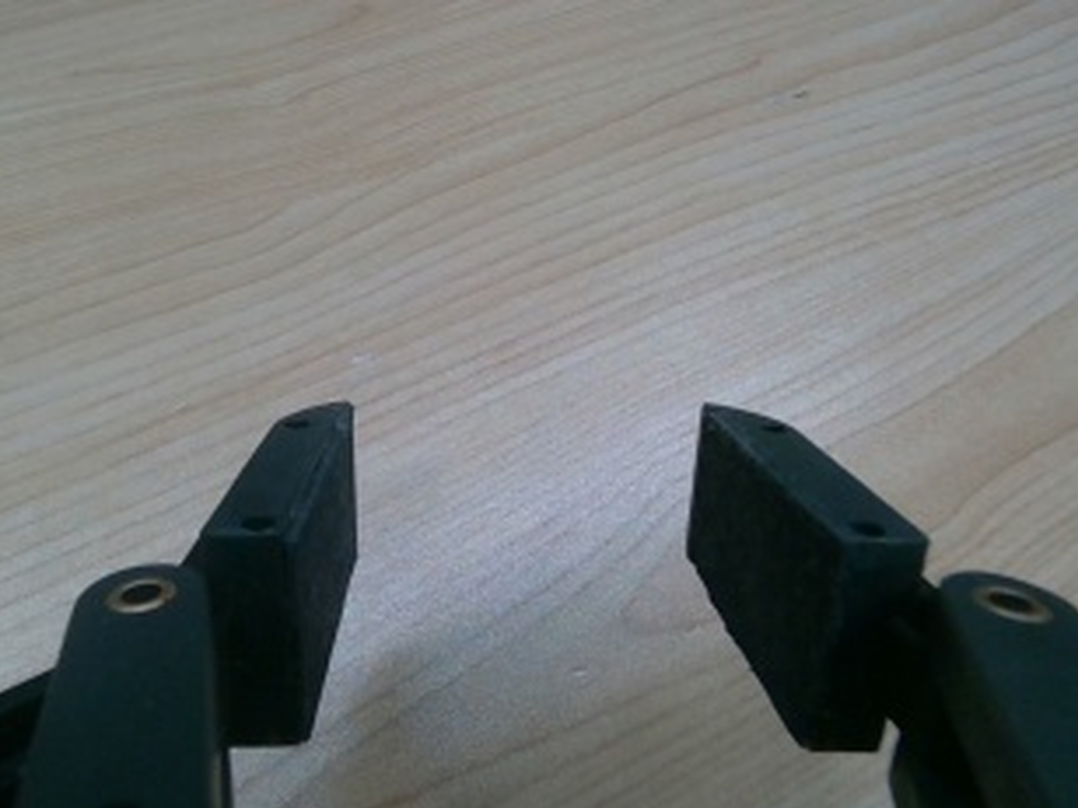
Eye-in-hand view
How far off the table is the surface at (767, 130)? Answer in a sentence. Relative to the table, the height of the surface at (767, 130) is 0.0 centimetres.
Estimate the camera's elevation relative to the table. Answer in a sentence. The camera is 12.0 centimetres above the table.
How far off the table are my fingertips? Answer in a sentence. The fingertips are 2.6 centimetres off the table.
